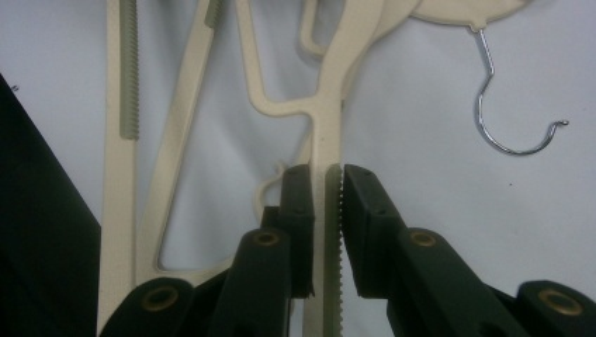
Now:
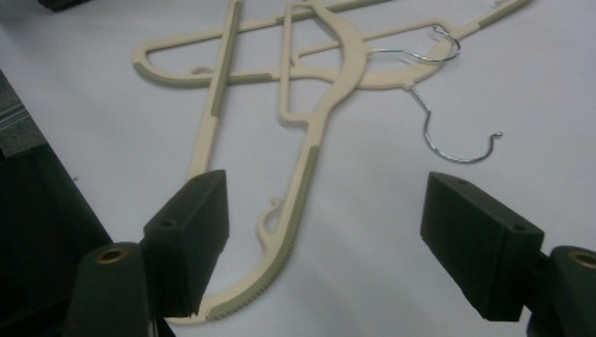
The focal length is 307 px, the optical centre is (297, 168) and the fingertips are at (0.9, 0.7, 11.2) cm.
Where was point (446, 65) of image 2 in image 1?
[535, 1]
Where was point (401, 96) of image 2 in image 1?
[464, 39]
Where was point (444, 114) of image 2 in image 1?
[509, 80]
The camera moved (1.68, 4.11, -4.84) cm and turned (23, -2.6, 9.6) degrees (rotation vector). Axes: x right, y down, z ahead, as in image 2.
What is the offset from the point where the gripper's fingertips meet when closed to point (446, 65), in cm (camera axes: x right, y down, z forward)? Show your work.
Match in image 1: (535, 1)
Lens distortion: small
Without the rotation = (535, 1) rotated by (-23, 2.6, -9.6) degrees = (504, 102)
Disparity in x = 504 - 446 = 58 px
Pixels from centre = 504 - 297 = 207 px
Depth = (focal length · move right - pixels from centre · move ahead) / disparity = (307 · 1.68 - 207 · (-4.84)) / 58 = (515.76 - (-1001.88)) / 58 = 1517.64 / 58 = 26.2 cm
Right of the camera = (x - centre x) · depth / focal length = (446 - 297) · 26.2 / 307 = 12.7 cm
Down from the camera = (y - centre y) · depth / focal length = (65 - 168) · 26.2 / 307 = -8.8 cm
From the fingertips = (right, down, depth) - fingertips = (12.7, -8.8, 26.2) - (0.9, 0.7, 11.2) = (11.8, -9.5, 15.0) cm
Between the fingers? no
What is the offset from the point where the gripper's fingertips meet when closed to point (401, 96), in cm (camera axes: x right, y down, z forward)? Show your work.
Match in image 1: (464, 39)
Lens distortion: small
Without the rotation = (464, 39) rotated by (-23, 2.6, -9.6) degrees = (453, 143)
Disparity in x = 453 - 401 = 52 px
Pixels from centre = 453 - 297 = 156 px
Depth = (focal length · move right - pixels from centre · move ahead) / disparity = (307 · 1.68 - 156 · (-4.84)) / 52 = (515.76 - (-755.04)) / 52 = 1270.8 / 52 = 24.4 cm
Right of the camera = (x - centre x) · depth / focal length = (401 - 297) · 24.4 / 307 = 8.3 cm
Down from the camera = (y - centre y) · depth / focal length = (96 - 168) · 24.4 / 307 = -5.7 cm
From the fingertips = (right, down, depth) - fingertips = (8.3, -5.7, 24.4) - (0.9, 0.7, 11.2) = (7.4, -6.4, 13.2) cm
Between the fingers? no
